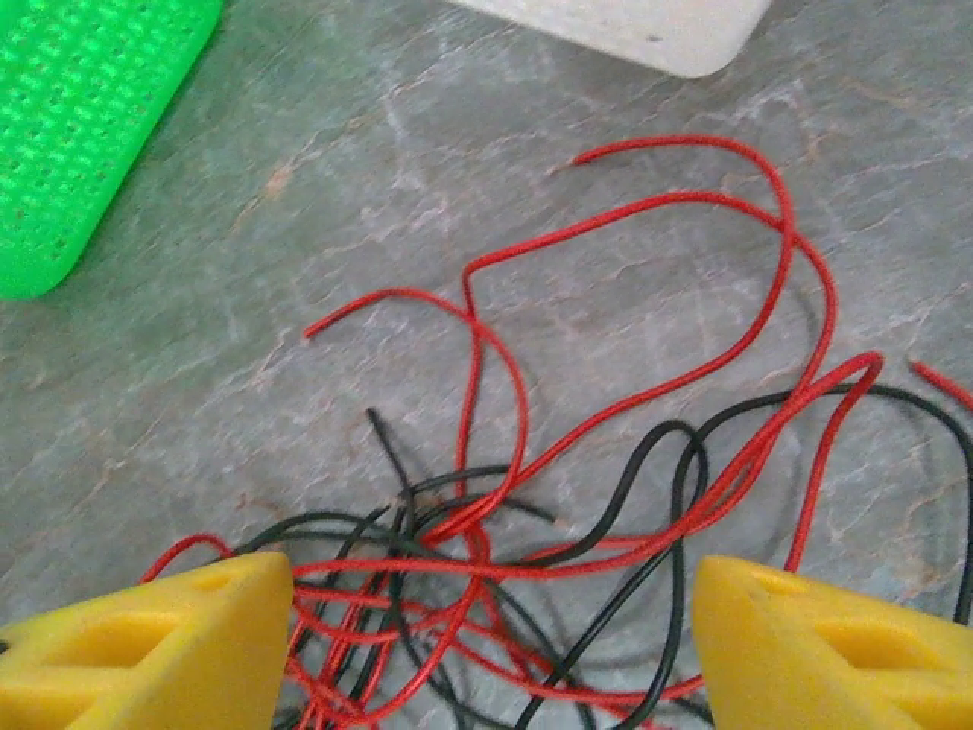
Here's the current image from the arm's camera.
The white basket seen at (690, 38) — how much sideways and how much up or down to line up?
6.2cm right, then 8.2cm up
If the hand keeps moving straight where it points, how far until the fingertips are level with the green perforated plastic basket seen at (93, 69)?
20.4cm
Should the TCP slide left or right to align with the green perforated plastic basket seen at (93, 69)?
left
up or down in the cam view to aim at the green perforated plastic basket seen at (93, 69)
up
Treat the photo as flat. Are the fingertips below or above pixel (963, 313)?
below
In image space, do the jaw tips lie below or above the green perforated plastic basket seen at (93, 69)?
below
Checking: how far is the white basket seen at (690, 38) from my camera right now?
18.5cm
